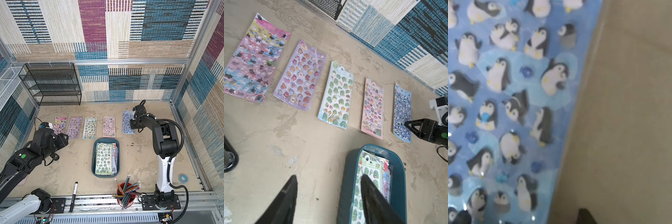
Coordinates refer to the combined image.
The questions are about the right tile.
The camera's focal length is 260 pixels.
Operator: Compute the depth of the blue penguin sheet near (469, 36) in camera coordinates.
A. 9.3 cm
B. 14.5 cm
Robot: A
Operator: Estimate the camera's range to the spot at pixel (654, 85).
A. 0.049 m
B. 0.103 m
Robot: B
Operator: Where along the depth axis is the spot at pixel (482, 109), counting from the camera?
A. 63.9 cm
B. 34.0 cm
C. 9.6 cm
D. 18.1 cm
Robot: C
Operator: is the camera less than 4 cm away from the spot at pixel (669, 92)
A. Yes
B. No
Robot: B
